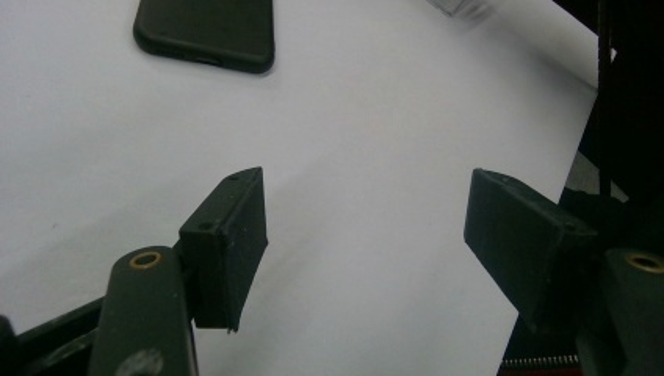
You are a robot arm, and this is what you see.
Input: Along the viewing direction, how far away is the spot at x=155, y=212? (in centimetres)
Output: 14.9cm
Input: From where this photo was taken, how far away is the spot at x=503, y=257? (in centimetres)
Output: 8.8cm
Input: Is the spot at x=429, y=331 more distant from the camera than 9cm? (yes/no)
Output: yes
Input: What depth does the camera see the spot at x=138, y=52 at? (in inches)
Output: 7.3in
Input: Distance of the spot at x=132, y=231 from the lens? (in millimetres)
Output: 142mm
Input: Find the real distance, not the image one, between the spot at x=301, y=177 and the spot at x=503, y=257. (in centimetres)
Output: 11.6cm
